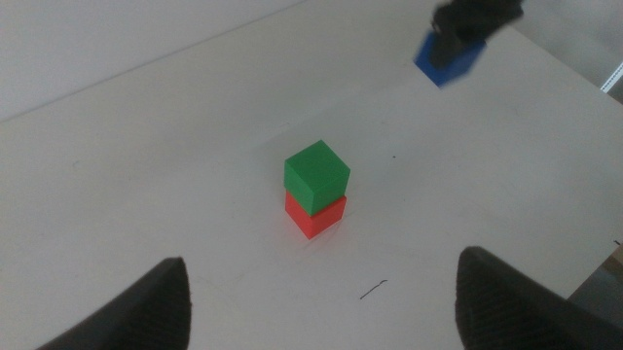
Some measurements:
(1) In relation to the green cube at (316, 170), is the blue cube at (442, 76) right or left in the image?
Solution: right
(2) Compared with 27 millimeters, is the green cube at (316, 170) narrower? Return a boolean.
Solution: false
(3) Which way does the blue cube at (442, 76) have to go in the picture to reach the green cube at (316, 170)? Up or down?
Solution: down
